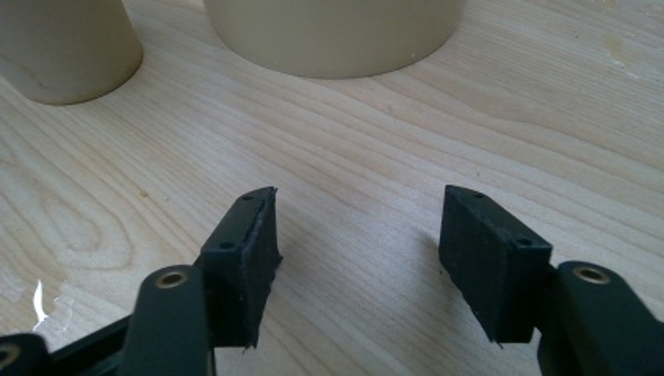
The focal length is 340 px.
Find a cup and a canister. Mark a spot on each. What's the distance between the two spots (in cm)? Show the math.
Cup: pixel (63, 47), depth: about 12.4 cm
Canister: pixel (337, 35), depth: about 13.3 cm
Difference across the image: about 10.1 cm
Depth difference = 13.3 - 12.4 = 0.9 cm
Straight-line distance = sqrt(difference across the image^2 + depth difference^2) = sqrt(10.1^2 + 0.9^2) = 10.1 cm
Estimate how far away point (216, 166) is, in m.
0.125
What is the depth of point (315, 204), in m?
0.117
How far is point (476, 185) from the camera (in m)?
0.121
